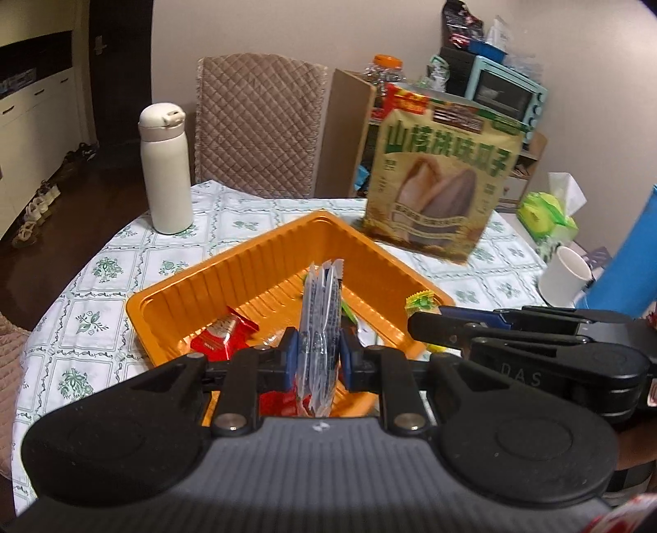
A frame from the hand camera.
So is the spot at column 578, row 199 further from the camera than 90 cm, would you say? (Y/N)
N

